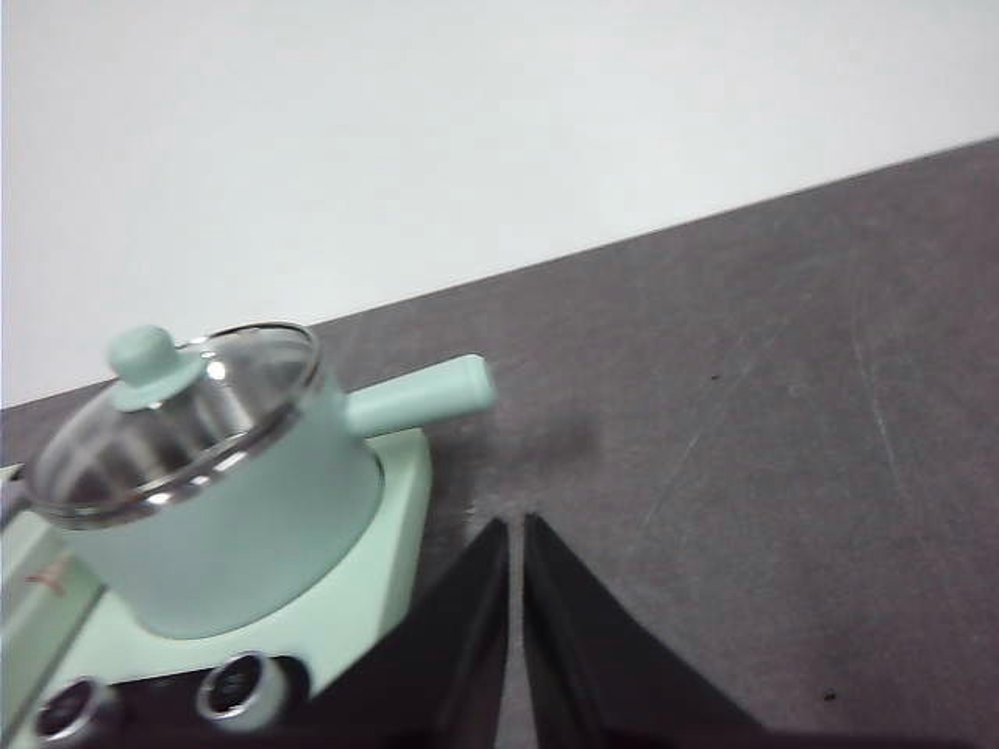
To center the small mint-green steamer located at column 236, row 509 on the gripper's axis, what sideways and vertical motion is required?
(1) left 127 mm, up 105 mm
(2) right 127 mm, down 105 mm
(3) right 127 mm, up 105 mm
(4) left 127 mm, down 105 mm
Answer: 4
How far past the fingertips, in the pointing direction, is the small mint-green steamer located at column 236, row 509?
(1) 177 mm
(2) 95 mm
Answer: 1
